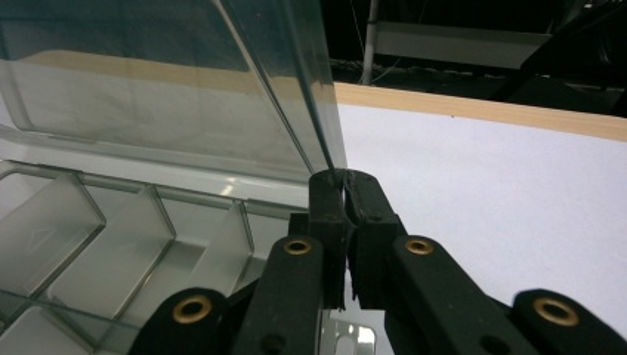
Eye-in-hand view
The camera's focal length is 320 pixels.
From the look of it, the surface at (491, 277) is 164 mm from the camera.
The distance from the camera to the surface at (552, 201) is 205 mm.
From the viewpoint of this photo, the surface at (249, 253) is 162 mm away.
The distance between the lens and the surface at (164, 184) is 160 mm.
The estimated depth of the surface at (22, 324) from the camera is 106 mm.
In the comparison between the surface at (463, 335) and the surface at (119, 256), the closer to the camera is the surface at (463, 335).
